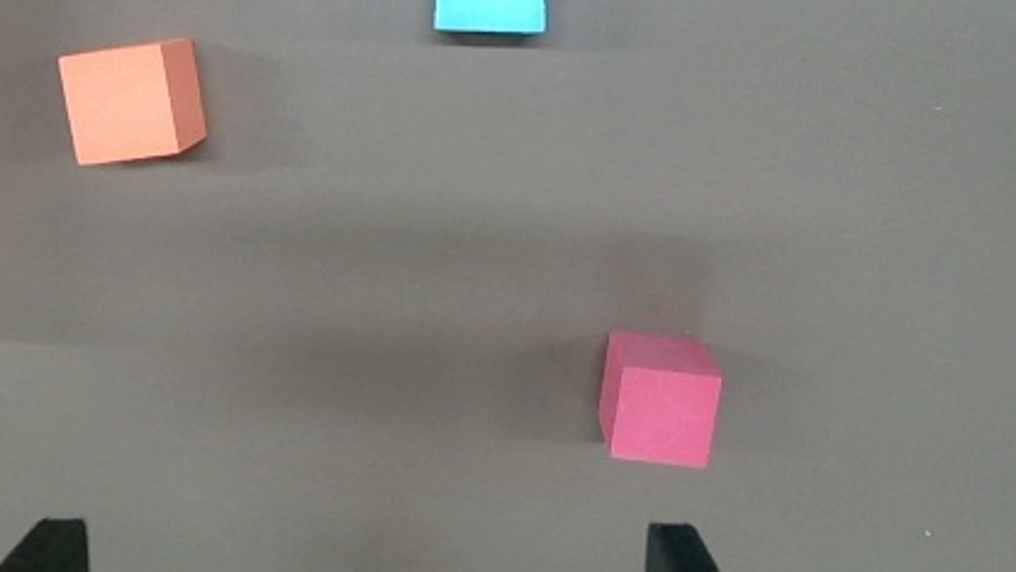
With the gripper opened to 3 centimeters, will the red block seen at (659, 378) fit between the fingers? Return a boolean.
false

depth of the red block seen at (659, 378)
21.7 inches

